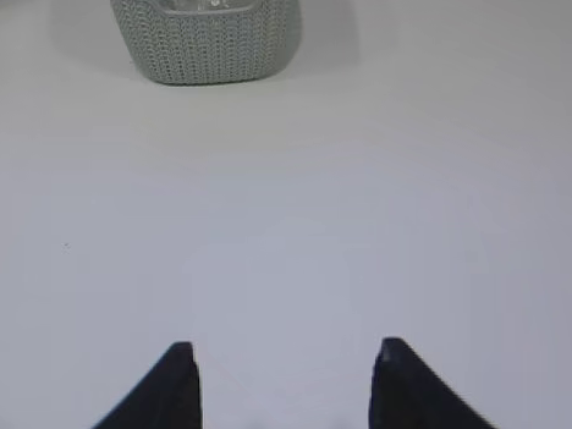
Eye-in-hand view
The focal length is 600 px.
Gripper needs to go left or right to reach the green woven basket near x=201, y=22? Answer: Left.
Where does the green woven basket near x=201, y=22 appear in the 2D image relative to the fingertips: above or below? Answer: Above.
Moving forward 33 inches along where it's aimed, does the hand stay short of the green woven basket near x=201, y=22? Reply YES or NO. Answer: NO.
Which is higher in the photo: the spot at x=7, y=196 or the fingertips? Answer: The spot at x=7, y=196.
